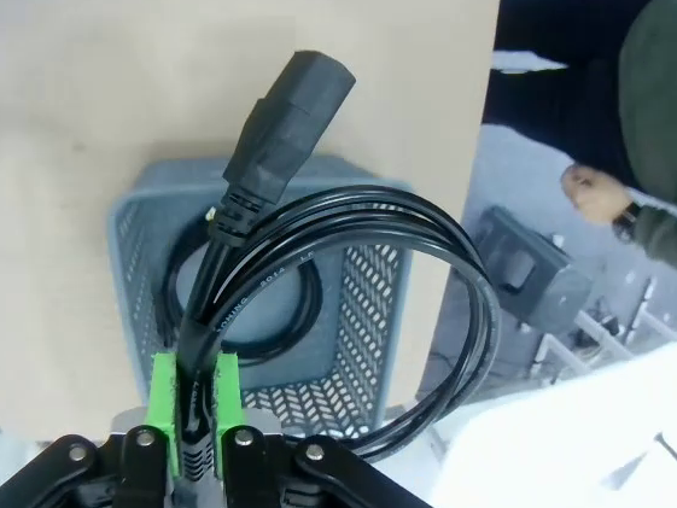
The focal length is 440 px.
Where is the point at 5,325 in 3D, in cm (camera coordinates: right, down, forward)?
(-35.7, 7.4, 36.9)

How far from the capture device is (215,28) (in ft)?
1.073

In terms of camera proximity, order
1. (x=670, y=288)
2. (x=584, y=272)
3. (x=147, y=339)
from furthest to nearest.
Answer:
1. (x=670, y=288)
2. (x=584, y=272)
3. (x=147, y=339)

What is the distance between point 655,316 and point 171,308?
9.855 ft

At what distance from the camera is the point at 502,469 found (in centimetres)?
81.9

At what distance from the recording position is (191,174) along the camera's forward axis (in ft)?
0.994

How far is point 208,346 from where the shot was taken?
0.120 metres

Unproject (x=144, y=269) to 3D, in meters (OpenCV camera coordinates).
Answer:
(-0.179, 0.014, 0.377)

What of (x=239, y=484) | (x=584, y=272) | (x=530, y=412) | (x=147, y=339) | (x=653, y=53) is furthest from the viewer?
(x=584, y=272)

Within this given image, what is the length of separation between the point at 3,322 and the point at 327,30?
0.443 meters

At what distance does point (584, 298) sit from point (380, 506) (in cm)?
161.2

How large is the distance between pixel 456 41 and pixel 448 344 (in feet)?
5.226

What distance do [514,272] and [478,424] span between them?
40.19 inches

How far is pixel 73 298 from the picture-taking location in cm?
38.5

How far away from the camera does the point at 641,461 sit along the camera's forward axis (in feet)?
4.665

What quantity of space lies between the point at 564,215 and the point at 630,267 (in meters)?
0.750

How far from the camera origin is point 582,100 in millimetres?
574

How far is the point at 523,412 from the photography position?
73.6cm

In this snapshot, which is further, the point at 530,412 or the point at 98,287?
the point at 530,412

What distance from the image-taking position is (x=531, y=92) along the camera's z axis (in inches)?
27.21

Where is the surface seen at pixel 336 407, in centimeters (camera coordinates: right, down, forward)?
(-0.3, 17.9, 49.1)

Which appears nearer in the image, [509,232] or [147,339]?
[147,339]

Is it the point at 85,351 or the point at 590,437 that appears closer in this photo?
the point at 85,351
